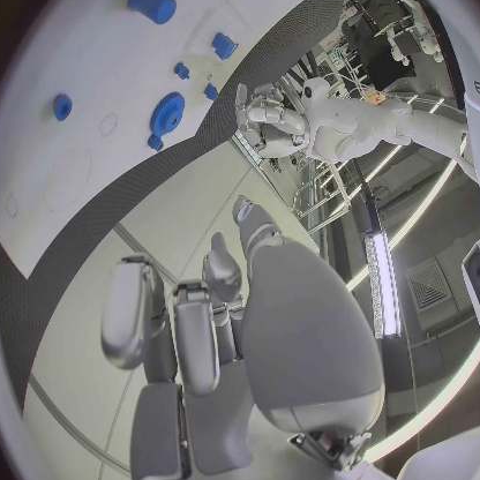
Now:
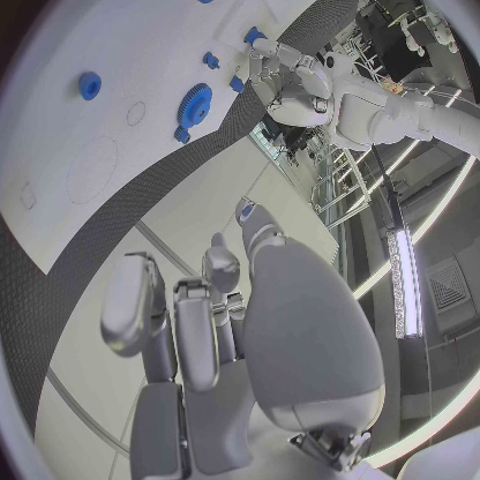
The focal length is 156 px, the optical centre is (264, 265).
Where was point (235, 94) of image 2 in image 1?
[211, 101]
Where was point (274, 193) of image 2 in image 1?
[254, 198]
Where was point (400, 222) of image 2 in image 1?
[378, 226]
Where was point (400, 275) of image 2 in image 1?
[378, 277]
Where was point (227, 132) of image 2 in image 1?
[205, 137]
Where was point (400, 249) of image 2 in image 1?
[378, 253]
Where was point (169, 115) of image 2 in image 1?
[141, 125]
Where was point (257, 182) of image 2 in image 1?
[238, 187]
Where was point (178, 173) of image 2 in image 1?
[154, 179]
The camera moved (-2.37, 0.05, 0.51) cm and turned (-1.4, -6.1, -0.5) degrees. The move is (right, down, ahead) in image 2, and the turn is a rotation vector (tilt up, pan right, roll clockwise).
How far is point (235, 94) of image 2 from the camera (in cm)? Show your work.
Same point in image 1: (211, 101)
Lens distortion: too large to triangulate
Depth ≈ 25.5 cm
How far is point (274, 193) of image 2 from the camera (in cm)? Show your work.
Same point in image 1: (254, 198)
Lens distortion: too large to triangulate
Depth ≈ 133.2 cm
